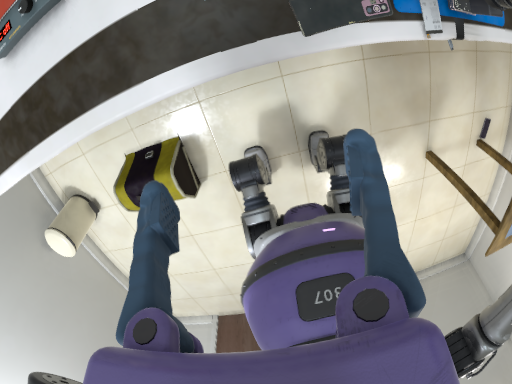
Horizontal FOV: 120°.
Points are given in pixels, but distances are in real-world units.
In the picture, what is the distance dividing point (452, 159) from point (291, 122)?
1.16m

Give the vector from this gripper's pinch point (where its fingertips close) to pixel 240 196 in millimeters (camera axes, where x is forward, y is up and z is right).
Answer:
(1266, -36, -88)

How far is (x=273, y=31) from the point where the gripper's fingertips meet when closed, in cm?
26.7

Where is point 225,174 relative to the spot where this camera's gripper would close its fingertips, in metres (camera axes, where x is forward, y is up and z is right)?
(1.176, 0.085, -0.165)

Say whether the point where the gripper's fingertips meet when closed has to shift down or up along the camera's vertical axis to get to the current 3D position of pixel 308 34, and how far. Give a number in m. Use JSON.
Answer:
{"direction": "up", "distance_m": 0.214}

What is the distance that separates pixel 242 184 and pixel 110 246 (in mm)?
1442

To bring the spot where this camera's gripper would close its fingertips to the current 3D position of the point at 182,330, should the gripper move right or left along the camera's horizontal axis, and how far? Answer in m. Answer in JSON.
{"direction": "left", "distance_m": 0.023}

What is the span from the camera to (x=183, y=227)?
60.89 inches

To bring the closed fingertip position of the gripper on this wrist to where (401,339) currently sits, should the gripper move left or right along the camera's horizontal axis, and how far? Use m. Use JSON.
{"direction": "right", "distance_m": 0.027}

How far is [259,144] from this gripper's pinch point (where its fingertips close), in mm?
1099

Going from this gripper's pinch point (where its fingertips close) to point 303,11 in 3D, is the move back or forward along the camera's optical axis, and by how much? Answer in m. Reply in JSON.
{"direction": "forward", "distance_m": 0.135}

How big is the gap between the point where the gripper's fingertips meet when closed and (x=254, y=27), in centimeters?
26.7

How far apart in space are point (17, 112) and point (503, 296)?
99.4 cm

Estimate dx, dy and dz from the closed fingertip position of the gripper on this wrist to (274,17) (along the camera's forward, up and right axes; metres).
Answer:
(0.142, 0.233, 0.027)

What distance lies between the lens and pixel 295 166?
4.226ft

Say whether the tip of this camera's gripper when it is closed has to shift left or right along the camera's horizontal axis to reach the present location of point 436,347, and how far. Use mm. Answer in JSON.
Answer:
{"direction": "right", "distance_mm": 33}

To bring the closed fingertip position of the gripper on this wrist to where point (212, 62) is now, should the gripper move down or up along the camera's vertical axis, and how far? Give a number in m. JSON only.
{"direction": "up", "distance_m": 0.178}

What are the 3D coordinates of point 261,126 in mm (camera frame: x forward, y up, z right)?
(1152, 318, 27)

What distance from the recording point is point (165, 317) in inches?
2.48

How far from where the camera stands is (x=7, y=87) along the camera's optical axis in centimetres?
28.4
